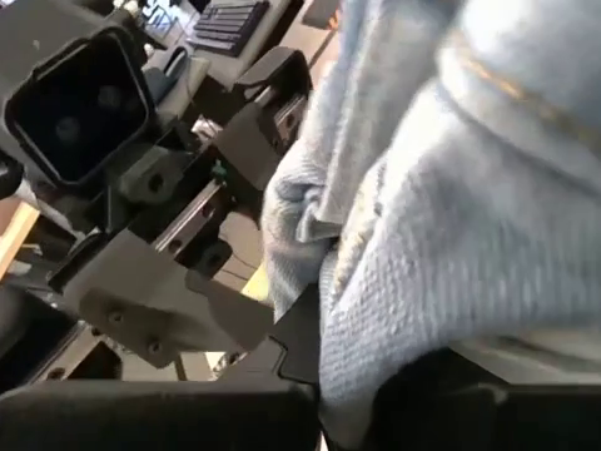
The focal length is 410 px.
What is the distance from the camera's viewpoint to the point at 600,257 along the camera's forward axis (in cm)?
6.5

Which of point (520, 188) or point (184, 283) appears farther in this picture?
point (184, 283)

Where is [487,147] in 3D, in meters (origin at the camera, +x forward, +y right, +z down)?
(0.067, 0.031, -0.013)

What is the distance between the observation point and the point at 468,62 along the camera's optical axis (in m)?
0.07

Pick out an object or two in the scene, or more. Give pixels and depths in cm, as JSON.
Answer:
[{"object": "blue fabric", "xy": [422, 287], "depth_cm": 6.7}]

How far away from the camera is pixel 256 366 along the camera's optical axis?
0.06m

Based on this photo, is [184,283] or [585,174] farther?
[184,283]

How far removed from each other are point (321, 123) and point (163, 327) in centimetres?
9.9

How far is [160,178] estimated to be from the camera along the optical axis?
0.523 ft

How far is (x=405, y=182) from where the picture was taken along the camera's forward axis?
7.0 centimetres

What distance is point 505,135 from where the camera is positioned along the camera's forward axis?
0.07m

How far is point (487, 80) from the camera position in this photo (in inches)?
2.63

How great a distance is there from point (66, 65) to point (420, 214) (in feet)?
0.42

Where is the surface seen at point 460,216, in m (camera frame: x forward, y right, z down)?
(0.067, 0.026, -0.002)

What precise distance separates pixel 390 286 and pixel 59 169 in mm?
137

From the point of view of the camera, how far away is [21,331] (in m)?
0.14

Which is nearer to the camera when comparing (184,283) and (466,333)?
(466,333)

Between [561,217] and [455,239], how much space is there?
0.056 feet
